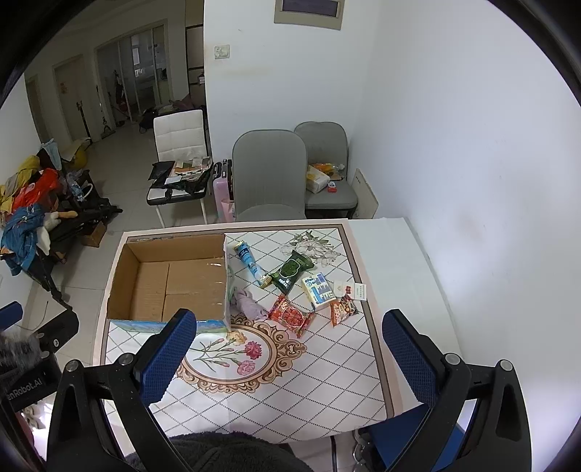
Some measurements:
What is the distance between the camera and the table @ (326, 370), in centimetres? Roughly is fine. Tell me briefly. Measured from the camera, the table @ (326, 370) is 51 cm away.
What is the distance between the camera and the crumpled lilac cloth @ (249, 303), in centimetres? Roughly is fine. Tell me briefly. Measured from the camera, the crumpled lilac cloth @ (249, 303) is 57 cm away.
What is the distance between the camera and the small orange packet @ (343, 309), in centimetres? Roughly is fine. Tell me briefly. Measured from the camera, the small orange packet @ (343, 309) is 57 cm away.
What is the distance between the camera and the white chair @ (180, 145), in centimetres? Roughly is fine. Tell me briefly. Measured from the camera, the white chair @ (180, 145) is 141 cm away.
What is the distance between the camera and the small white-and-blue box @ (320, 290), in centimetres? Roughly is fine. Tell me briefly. Measured from the camera, the small white-and-blue box @ (320, 290) is 61 cm away.
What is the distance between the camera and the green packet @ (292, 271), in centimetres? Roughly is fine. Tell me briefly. Measured from the camera, the green packet @ (292, 271) is 65 cm away.
